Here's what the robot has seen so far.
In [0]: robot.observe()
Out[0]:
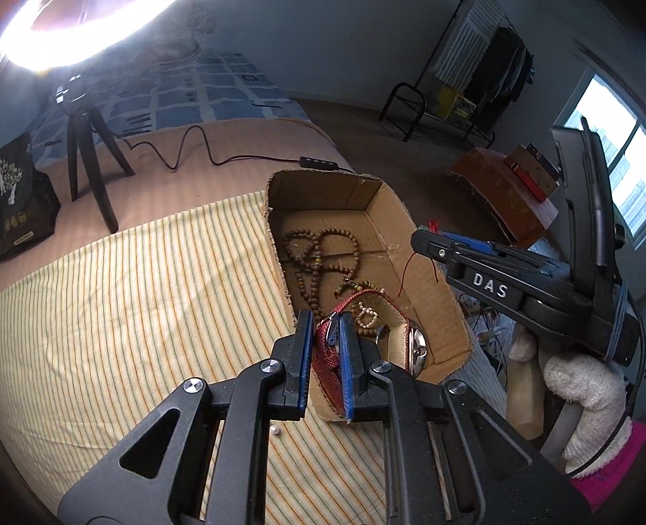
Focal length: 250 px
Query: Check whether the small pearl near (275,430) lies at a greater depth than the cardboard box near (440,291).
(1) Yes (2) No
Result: (2)
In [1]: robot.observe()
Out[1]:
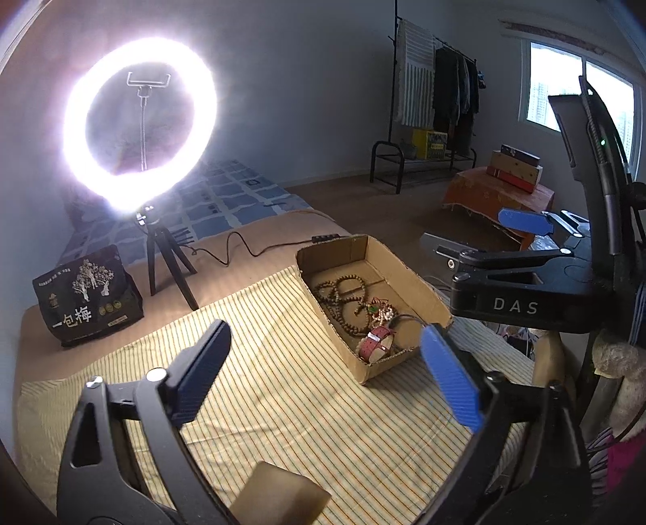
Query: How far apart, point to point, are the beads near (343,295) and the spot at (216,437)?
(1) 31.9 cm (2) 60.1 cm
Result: (1)
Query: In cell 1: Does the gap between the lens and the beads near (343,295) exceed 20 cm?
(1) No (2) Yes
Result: (2)
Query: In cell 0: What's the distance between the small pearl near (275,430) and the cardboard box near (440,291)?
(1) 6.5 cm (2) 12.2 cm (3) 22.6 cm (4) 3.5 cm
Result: (3)
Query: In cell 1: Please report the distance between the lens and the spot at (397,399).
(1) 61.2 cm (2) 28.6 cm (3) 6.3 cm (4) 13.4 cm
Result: (2)
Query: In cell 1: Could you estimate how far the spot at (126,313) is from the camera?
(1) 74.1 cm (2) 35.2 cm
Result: (2)
